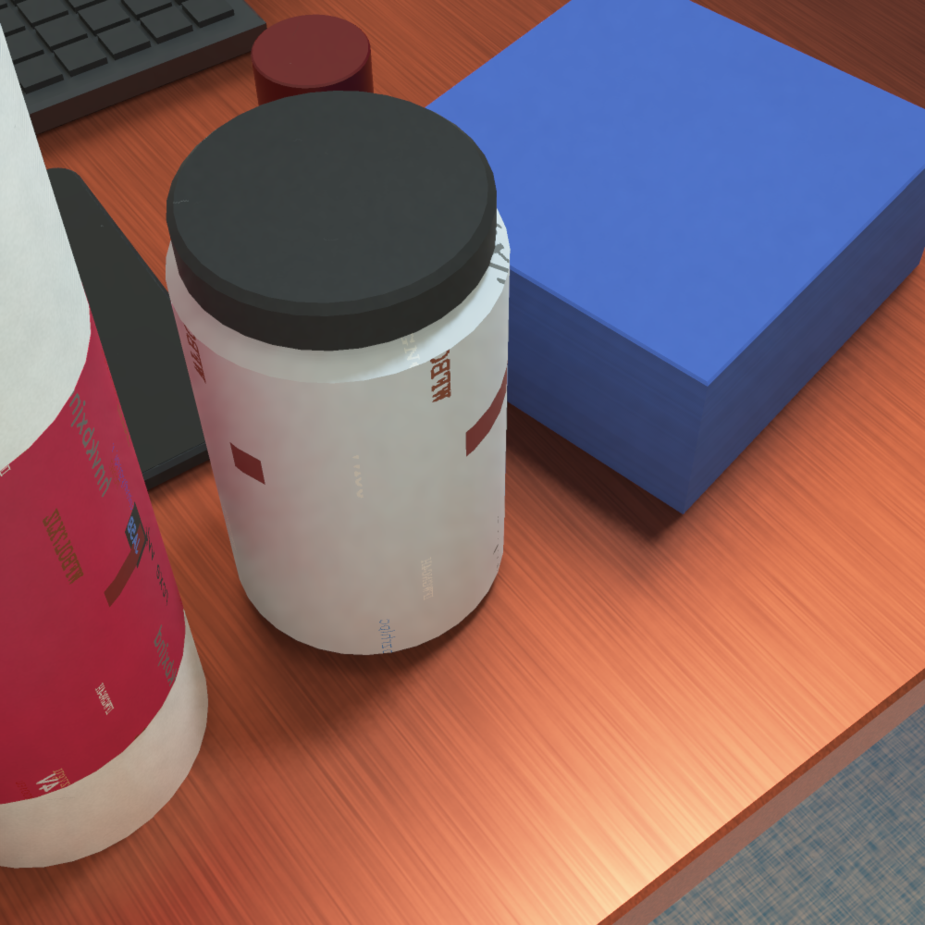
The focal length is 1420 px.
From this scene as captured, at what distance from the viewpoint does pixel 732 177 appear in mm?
449

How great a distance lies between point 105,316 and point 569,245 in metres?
0.167

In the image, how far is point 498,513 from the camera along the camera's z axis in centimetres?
40.2

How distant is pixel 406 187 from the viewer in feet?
1.067

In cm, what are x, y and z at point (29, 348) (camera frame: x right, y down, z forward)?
(-7.8, -2.1, 25.6)

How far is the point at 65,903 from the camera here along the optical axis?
0.372 metres

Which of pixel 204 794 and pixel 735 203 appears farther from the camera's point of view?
pixel 735 203

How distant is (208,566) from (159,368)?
7.8 cm

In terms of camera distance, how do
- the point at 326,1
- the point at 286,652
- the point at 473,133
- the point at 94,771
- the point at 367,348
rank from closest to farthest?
the point at 367,348, the point at 94,771, the point at 286,652, the point at 473,133, the point at 326,1

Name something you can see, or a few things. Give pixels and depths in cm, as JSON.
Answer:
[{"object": "box", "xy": [684, 226], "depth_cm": 43.6}]

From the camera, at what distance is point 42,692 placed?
12.46 inches

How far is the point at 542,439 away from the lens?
466 mm

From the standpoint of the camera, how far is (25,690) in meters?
0.313

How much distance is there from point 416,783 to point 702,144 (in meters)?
0.222

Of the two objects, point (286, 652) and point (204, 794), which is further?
point (286, 652)

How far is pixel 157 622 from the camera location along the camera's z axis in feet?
1.136

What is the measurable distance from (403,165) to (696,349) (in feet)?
0.380

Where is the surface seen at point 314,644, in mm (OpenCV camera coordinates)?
(-43, 53, 410)
